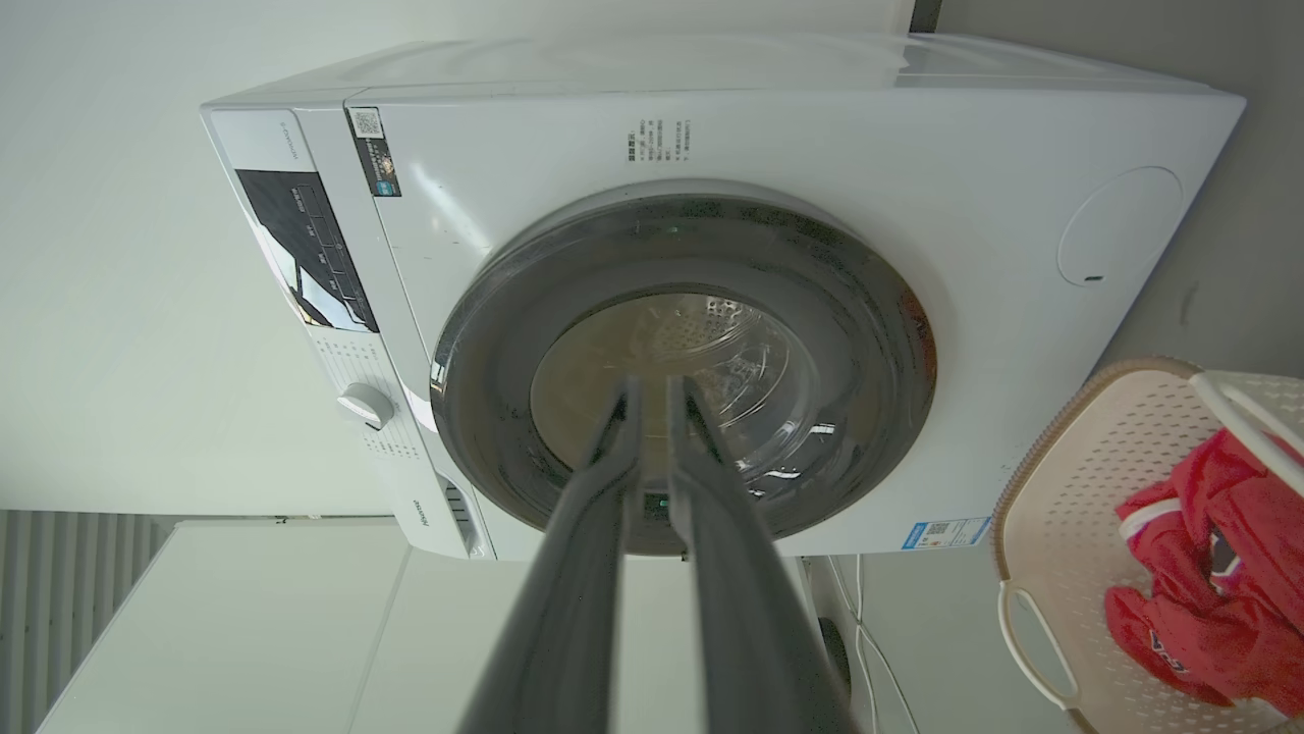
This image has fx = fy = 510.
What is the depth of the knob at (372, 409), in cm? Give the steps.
True size ≈ 5.2 cm
Edges: (348, 387), (386, 422)
Size in pixels = √((386 − 348)² + (422 − 387)²) = 52 px
Distance = focal length × true size ÷ size in pixels = 510 × 5.2 ÷ 52 = 51.0 cm
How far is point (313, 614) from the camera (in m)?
1.23
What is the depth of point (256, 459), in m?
1.34
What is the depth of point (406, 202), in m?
0.40
